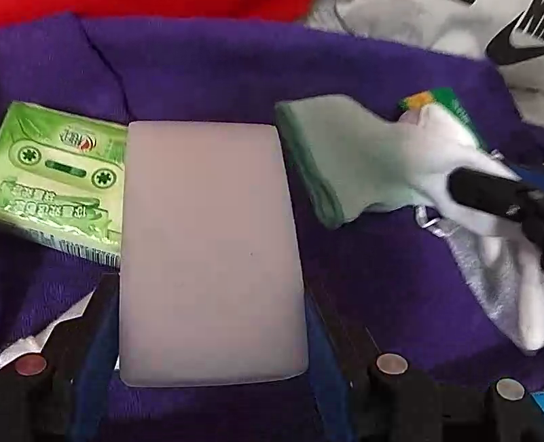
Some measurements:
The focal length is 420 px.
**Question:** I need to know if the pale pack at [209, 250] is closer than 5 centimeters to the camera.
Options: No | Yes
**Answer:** No

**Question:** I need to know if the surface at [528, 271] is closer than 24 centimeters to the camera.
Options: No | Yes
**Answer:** Yes

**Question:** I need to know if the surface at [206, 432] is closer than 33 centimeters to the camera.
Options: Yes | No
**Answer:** Yes

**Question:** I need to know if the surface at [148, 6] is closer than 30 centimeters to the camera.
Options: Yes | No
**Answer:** Yes

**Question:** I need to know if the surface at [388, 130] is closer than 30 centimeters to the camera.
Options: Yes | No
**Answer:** Yes

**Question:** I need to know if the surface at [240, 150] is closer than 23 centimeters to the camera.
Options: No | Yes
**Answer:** Yes

